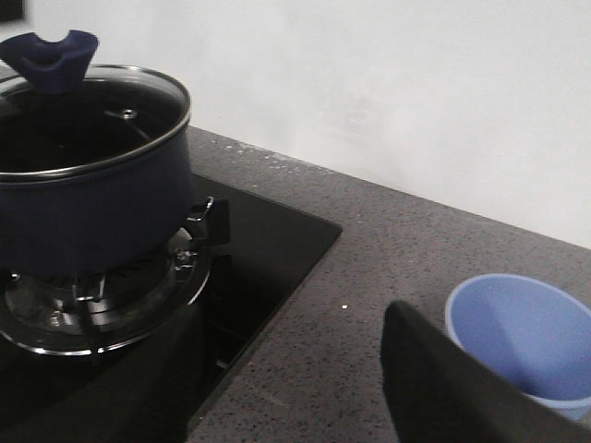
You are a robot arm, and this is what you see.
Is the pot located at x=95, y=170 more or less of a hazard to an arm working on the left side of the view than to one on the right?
More

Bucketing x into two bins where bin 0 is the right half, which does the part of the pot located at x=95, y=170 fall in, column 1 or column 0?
Column 1

